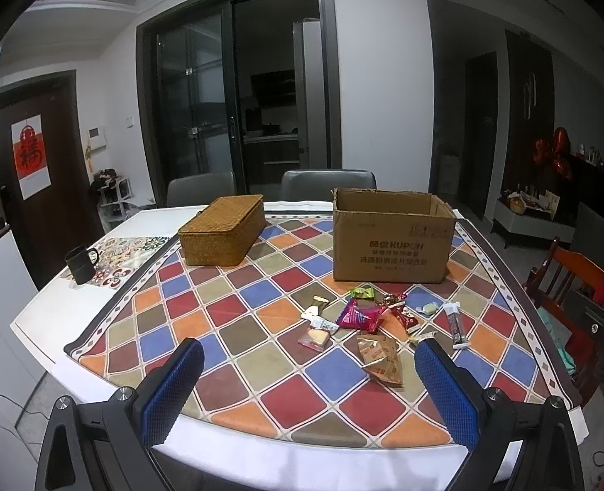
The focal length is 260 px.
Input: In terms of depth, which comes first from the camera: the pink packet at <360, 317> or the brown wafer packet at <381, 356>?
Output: the brown wafer packet
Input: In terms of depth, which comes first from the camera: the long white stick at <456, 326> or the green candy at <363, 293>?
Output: the long white stick
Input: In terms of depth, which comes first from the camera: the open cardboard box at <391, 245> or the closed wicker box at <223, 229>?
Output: the open cardboard box
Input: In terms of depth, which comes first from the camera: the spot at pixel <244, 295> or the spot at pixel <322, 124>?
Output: the spot at pixel <244, 295>
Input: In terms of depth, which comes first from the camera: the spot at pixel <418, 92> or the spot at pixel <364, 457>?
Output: the spot at pixel <364, 457>
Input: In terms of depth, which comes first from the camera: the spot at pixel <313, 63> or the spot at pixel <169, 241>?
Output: the spot at pixel <169, 241>
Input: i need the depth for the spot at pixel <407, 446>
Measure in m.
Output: 0.21 meters
